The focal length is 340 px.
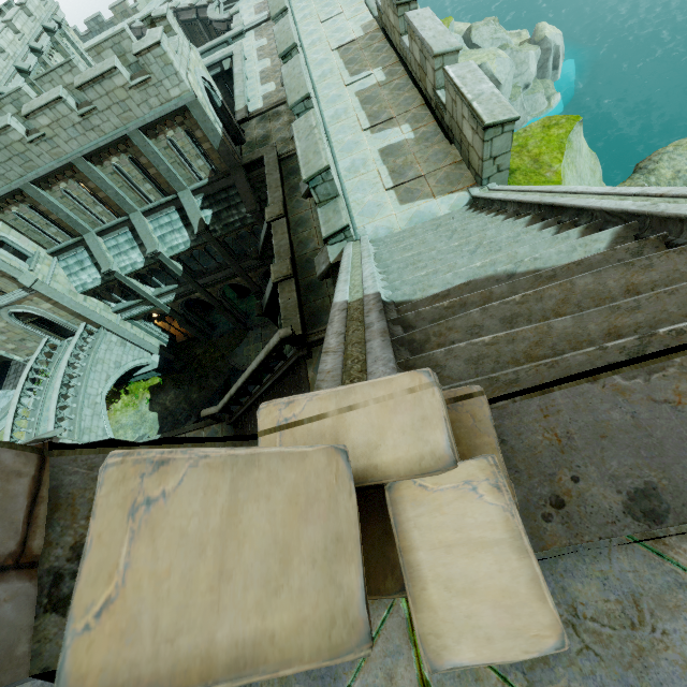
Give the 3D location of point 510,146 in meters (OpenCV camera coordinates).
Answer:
(3.16, -3.73, 6.50)

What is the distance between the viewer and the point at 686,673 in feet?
3.36

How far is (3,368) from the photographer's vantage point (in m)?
32.4

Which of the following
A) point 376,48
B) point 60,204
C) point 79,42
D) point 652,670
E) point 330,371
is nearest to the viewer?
point 652,670

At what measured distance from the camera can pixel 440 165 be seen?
7.85 m

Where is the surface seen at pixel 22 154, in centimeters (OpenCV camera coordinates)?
(-1473, -868, 1573)

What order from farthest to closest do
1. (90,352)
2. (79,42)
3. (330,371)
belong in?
(79,42) → (90,352) → (330,371)

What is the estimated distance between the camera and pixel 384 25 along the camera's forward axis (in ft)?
36.9

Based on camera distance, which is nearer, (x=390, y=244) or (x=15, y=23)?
(x=390, y=244)

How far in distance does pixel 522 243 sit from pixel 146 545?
418 cm

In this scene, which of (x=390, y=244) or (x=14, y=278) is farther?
(x=14, y=278)

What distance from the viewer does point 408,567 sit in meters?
0.99

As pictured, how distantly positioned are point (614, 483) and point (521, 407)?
0.41 m

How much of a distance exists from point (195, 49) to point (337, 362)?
21.8m

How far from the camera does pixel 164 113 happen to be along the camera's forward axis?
1536 cm

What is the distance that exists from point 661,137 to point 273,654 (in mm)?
58445

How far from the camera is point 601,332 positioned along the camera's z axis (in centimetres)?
205

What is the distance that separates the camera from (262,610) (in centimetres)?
81

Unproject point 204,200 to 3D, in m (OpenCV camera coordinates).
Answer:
(-7.78, -8.02, 19.22)

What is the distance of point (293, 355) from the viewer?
1279cm

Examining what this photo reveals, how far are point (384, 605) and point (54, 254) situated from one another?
1061 inches

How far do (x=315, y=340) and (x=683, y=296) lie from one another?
1088cm

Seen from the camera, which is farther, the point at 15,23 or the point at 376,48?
the point at 15,23
